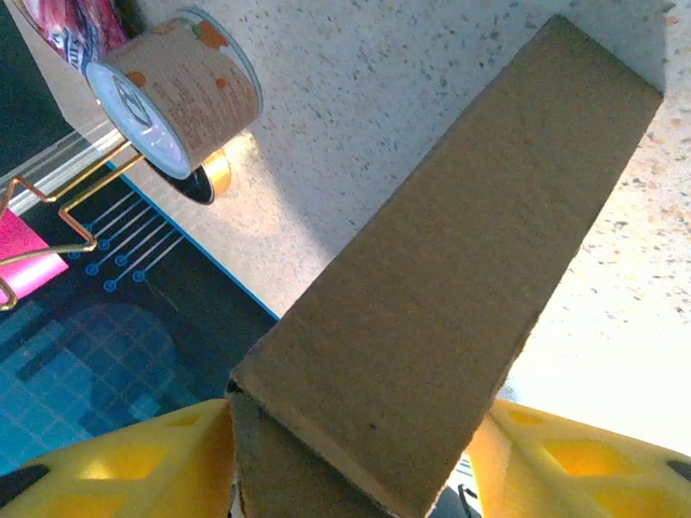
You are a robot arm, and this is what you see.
Operator: how far away is the surface at x=240, y=204 from the camera in this shot
In mm, please. A rough figure will do.
Robot: 412 mm
Operator: Does the surface at x=383, y=198 fall at a range of less than 400 mm from the camera?
Robot: yep
Operator: Report the point-to-point distance between the small printed can @ x=178, y=91 and the box @ x=454, y=281. In mm, please. A rough figure will do.
Robot: 197 mm
